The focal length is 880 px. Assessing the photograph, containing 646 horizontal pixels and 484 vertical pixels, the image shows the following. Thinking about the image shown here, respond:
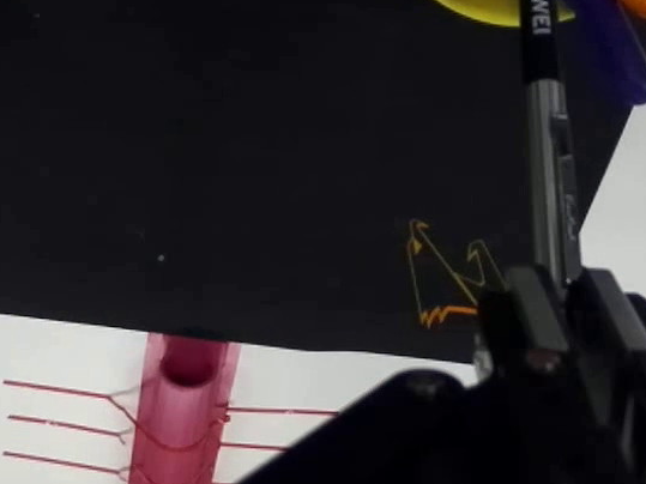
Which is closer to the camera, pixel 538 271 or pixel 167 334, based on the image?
pixel 538 271

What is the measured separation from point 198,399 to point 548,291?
307 mm

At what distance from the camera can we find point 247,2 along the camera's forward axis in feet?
1.110

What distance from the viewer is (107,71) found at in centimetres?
35.6

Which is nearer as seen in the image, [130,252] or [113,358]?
[130,252]

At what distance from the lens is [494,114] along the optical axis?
14.37 inches

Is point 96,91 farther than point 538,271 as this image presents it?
Yes

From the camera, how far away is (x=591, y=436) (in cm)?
10.3

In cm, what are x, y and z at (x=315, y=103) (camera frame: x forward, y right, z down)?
(36.3, -0.3, -5.7)

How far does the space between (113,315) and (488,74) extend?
0.695 feet

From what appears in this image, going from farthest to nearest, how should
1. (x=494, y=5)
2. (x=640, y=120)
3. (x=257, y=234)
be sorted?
(x=257, y=234), (x=640, y=120), (x=494, y=5)

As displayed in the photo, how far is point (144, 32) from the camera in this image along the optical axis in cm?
34.6

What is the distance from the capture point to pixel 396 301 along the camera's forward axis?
16.89 inches

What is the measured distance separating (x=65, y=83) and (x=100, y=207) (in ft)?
0.198

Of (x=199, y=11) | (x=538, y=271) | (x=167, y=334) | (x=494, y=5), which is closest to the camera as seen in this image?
(x=538, y=271)

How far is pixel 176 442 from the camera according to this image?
0.450 metres

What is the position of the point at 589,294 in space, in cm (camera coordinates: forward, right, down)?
(15.4, 4.8, 0.9)

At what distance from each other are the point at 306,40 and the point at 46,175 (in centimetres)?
12.7

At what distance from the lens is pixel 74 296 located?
425 millimetres

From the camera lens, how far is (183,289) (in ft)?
1.387

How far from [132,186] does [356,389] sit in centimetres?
16.8

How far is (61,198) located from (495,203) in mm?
191

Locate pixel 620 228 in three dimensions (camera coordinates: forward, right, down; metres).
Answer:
(0.408, 0.143, -0.007)
